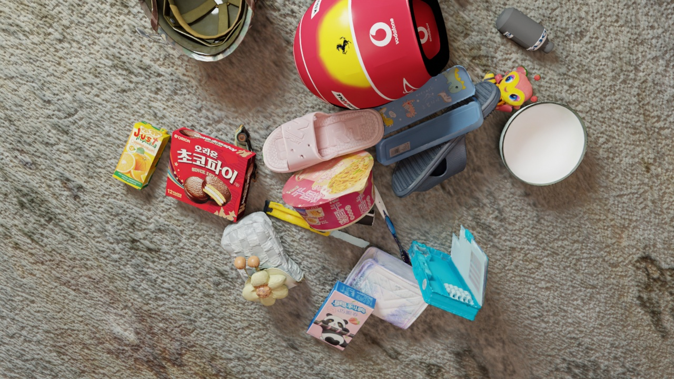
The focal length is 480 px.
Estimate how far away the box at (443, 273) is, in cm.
87.3
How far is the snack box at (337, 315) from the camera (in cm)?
98.0
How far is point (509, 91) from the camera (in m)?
0.869
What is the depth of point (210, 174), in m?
0.894
